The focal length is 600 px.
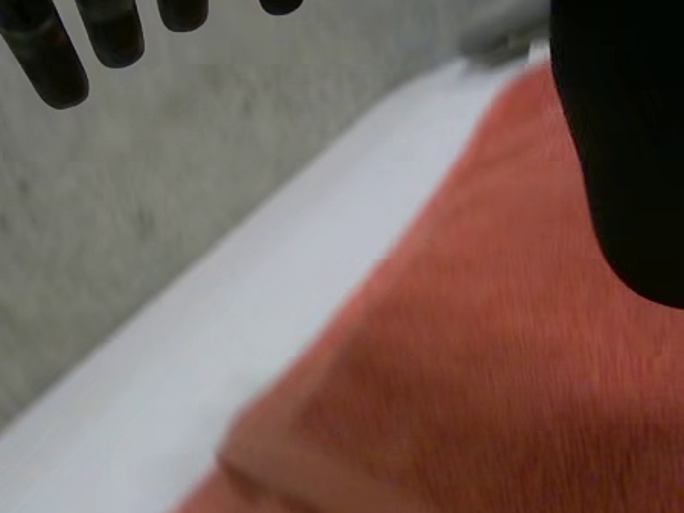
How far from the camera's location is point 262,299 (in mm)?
417

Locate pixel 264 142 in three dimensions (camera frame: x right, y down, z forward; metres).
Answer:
(-0.098, -0.143, 0.739)

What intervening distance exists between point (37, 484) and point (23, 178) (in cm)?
31.3

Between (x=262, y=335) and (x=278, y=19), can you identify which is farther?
(x=278, y=19)

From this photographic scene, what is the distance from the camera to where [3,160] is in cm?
54.1

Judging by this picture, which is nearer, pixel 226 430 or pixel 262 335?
pixel 226 430

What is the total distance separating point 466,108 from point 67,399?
425mm

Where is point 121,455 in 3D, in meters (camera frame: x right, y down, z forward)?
(-0.123, 0.111, 0.325)

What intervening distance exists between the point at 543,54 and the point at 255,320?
339mm

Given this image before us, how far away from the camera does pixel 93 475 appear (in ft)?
1.056

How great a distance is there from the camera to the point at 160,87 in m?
0.655

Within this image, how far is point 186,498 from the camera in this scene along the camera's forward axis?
0.827 ft

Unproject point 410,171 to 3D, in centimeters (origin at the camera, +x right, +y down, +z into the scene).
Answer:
(5.3, -6.7, 47.3)

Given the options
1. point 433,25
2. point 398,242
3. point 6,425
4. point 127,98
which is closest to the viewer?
point 398,242

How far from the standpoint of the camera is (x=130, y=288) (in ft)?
1.996

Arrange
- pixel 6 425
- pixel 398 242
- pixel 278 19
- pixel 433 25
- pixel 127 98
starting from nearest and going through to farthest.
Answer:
pixel 398 242 < pixel 6 425 < pixel 127 98 < pixel 278 19 < pixel 433 25

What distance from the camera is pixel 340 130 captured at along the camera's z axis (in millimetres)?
824

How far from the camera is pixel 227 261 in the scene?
0.578 m

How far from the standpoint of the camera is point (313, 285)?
15.16 inches

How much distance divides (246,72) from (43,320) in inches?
14.98

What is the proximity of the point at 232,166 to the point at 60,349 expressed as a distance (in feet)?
0.929

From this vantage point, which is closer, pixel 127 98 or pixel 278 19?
pixel 127 98

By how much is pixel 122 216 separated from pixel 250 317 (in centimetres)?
28.3
